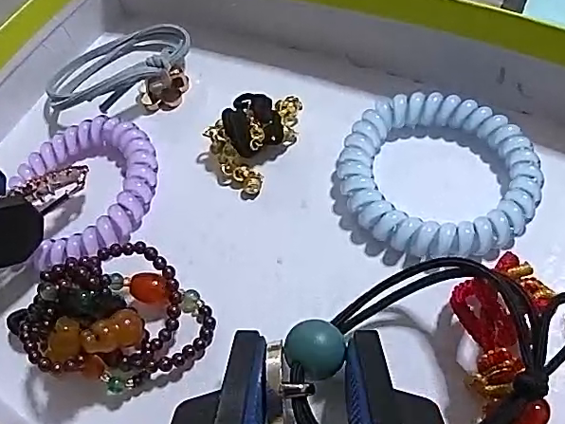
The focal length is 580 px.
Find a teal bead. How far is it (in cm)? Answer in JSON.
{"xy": [313, 345], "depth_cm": 11.7}
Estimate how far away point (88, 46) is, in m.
0.215
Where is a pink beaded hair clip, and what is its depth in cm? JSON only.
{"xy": [49, 178], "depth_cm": 16.8}
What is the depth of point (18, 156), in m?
0.187
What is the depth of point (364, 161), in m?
0.153
